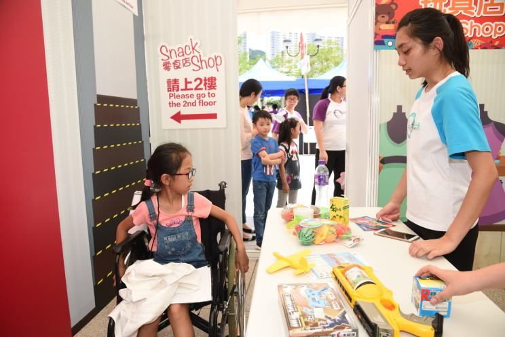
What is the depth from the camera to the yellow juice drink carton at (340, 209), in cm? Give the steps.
Opposite edges: (339, 197), (339, 223)
Physical span parallel to the image plane ≈ 10.8 cm
Apparent span = 223 − 197 = 26 px
Focal length ≈ 340 px
Distance from the camera = focal length × physical span ÷ apparent span = 340 × 10.8 ÷ 26 = 141.2 cm
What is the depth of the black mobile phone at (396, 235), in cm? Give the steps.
Opposite edges: (378, 230), (417, 239)
Physical span parallel to the image plane ≈ 15.5 cm
Apparent span = √((417 − 378)² + (239 − 230)²) = 40 px
Distance from the camera = focal length × physical span ÷ apparent span = 340 × 15.5 ÷ 40 = 131.8 cm
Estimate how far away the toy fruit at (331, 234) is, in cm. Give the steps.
Opposite edges: (332, 226), (328, 243)
Physical span parallel to the image plane ≈ 6.4 cm
Apparent span = √((332 − 328)² + (243 − 226)²) = 17 px
Distance from the camera = focal length × physical span ÷ apparent span = 340 × 6.4 ÷ 17 = 128.0 cm
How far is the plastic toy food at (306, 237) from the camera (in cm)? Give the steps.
Opposite edges: (306, 227), (306, 245)
Physical span parallel to the image plane ≈ 6.6 cm
Apparent span = 245 − 227 = 18 px
Distance from the camera = focal length × physical span ÷ apparent span = 340 × 6.6 ÷ 18 = 124.7 cm
